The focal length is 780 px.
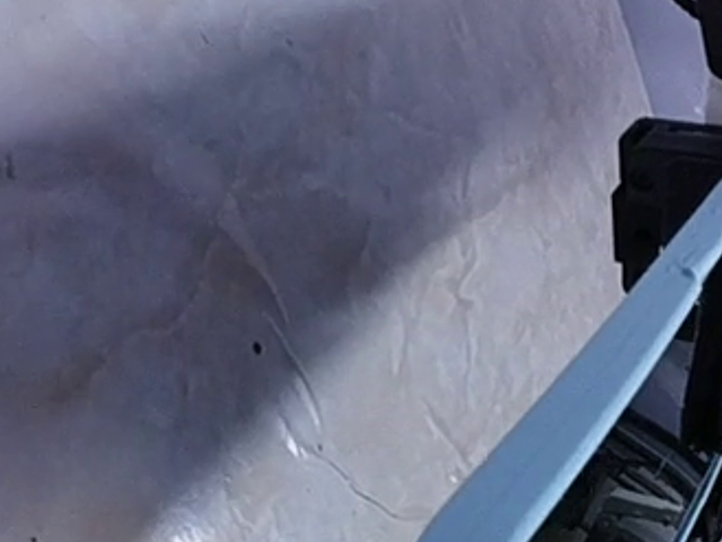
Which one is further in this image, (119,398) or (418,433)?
(418,433)

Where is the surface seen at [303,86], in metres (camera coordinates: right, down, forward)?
(-0.018, -0.057, 0.237)

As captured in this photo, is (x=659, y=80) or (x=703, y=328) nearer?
(x=703, y=328)

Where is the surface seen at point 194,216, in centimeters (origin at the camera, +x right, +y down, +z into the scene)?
(-4.2, -1.4, 19.4)

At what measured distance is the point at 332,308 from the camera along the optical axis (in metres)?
0.23

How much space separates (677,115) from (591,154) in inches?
8.91

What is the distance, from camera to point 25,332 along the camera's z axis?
0.15 m

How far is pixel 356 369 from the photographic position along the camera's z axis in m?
0.24

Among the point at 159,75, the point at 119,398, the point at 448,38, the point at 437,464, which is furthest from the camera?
the point at 448,38

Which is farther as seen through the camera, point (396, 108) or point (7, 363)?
point (396, 108)

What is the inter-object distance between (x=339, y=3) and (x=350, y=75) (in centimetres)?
2.7

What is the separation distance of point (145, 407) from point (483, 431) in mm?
156

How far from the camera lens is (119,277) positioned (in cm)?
17.2

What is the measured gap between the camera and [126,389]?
0.17m

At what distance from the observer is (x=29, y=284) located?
153 millimetres

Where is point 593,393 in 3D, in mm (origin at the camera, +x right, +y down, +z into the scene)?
(33, 18, 106)

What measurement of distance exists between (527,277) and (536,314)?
0.70 inches

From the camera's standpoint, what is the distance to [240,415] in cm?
19.5

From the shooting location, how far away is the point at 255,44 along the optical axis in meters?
0.22

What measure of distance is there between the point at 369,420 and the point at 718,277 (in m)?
0.11

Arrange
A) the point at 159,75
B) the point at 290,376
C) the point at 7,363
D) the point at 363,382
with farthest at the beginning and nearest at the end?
the point at 363,382
the point at 290,376
the point at 159,75
the point at 7,363

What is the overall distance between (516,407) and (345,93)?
14.9cm

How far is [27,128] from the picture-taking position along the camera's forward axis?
0.16 metres
